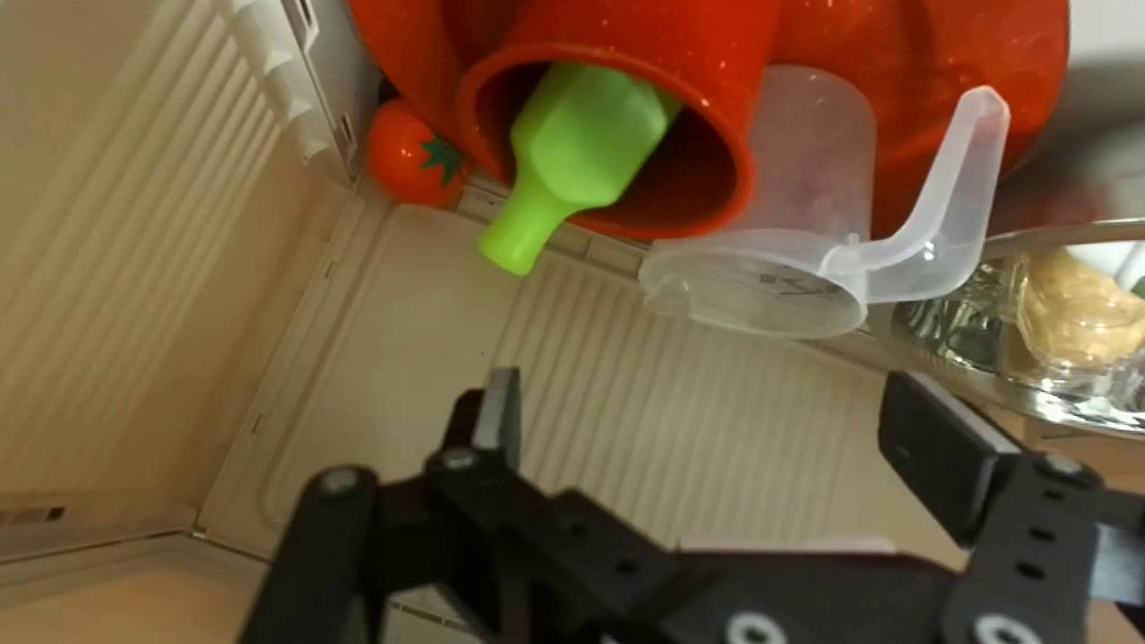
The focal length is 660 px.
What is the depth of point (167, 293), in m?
0.252
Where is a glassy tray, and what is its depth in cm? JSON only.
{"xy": [1038, 323], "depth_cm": 23.4}
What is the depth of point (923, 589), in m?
0.089
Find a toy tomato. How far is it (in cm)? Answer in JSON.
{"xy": [416, 156], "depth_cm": 34.1}
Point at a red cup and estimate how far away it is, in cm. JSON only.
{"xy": [668, 46], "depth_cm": 15.4}
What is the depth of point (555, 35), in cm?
15.7
